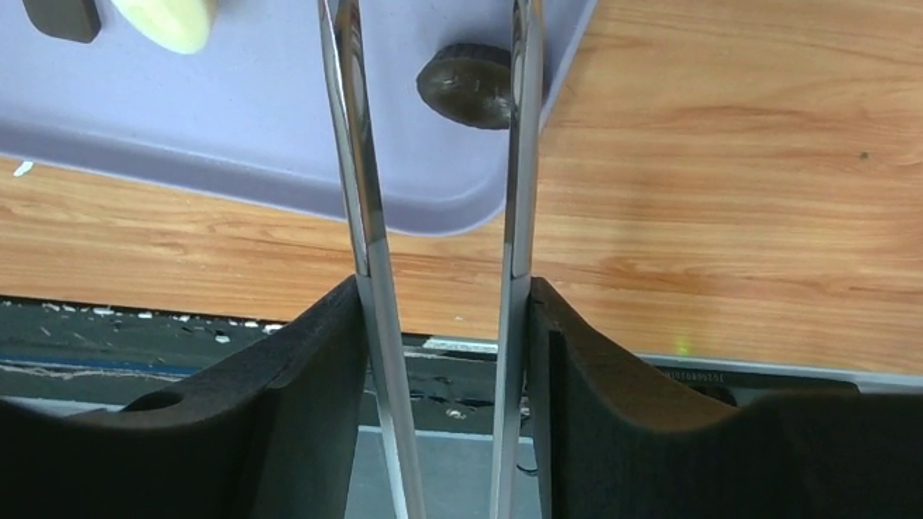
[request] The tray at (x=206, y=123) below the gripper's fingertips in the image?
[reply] No.
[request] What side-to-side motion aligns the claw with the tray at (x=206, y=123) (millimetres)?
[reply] The lateral offset of the tray at (x=206, y=123) from the gripper fingertips is 91 mm to the left.
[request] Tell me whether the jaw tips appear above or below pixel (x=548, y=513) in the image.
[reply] The jaw tips appear above pixel (x=548, y=513) in the image.
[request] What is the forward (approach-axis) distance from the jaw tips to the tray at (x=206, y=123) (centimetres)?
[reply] The axial distance from the jaws to the tray at (x=206, y=123) is 8.5 cm.
